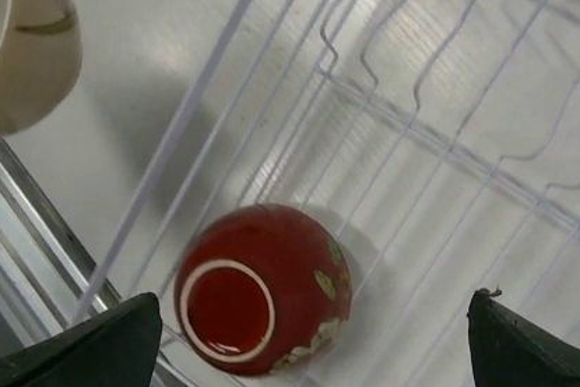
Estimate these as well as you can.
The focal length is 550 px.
remaining stroke from the jaw tips to the dish rack at column 508, row 97 ... 211 mm
the red bowl at column 262, row 288 sideways correction ... Left by 34 mm
the dish rack at column 508, row 97 side-to-side offset relative to the gripper ... Right by 115 mm
the red bowl at column 262, row 288 forward separation from the fingertips along the gripper's axis ... 93 mm
